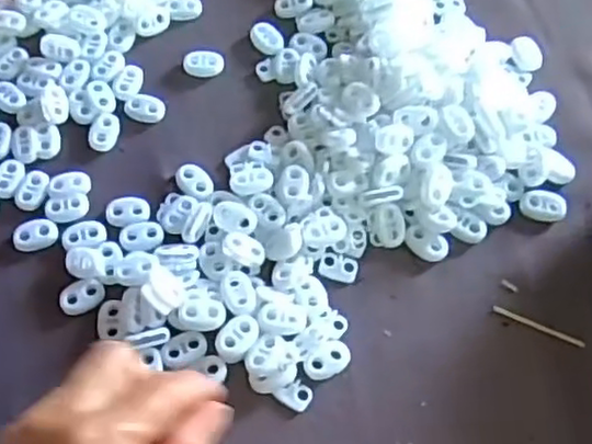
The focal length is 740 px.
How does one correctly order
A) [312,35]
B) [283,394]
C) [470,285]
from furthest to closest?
[312,35], [470,285], [283,394]

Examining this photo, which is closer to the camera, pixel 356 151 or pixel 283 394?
pixel 283 394

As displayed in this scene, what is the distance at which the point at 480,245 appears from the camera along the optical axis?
38.5 cm

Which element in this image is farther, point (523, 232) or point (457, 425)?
point (523, 232)

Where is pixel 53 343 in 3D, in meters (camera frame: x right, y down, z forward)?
(-0.116, 0.058, 0.342)

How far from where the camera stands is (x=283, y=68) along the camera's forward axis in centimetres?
42.0

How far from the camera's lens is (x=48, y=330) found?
0.345 metres

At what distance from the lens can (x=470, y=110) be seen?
15.65 inches

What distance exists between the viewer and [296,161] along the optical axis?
1.280ft

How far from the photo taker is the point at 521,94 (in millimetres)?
419

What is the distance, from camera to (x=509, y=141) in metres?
0.404

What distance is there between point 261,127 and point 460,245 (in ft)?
0.400

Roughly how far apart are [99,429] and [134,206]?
15.7 centimetres

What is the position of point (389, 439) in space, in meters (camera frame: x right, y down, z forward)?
(0.042, 0.098, 0.338)

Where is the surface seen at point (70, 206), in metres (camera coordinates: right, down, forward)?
(-0.116, -0.008, 0.371)

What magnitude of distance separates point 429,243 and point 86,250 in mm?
171

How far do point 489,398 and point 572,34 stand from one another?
0.744 ft

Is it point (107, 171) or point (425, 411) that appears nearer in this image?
point (425, 411)

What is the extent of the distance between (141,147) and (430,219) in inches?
6.13

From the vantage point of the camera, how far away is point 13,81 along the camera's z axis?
15.90 inches

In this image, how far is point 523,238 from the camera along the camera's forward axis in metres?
0.389

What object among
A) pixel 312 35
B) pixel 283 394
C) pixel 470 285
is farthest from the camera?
pixel 312 35

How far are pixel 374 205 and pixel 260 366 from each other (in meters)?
0.102
